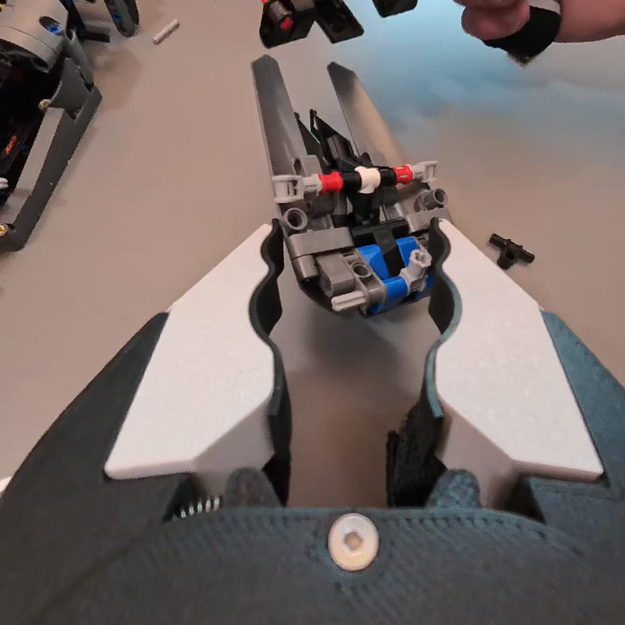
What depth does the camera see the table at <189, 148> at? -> 215 millimeters.
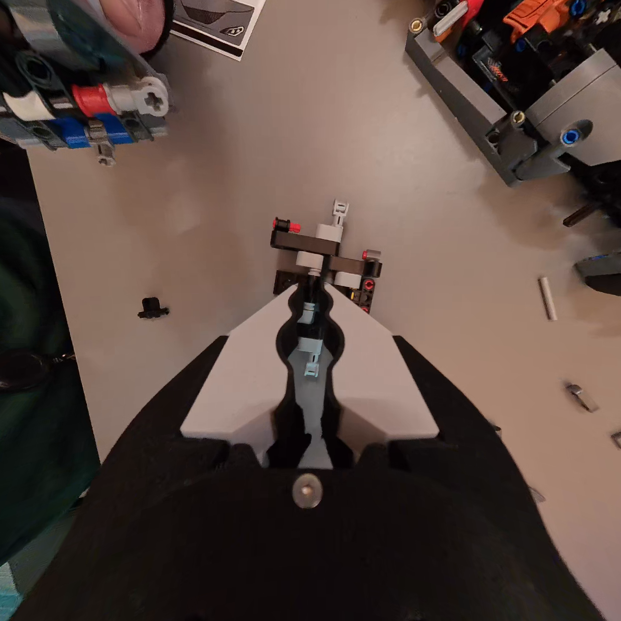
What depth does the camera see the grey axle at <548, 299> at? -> 140 millimeters.
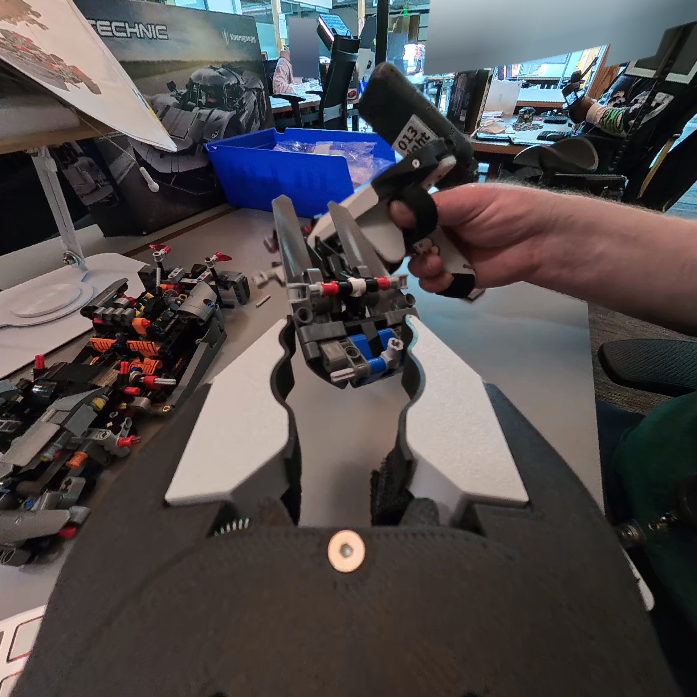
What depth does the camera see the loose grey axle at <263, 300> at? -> 338 millimeters.
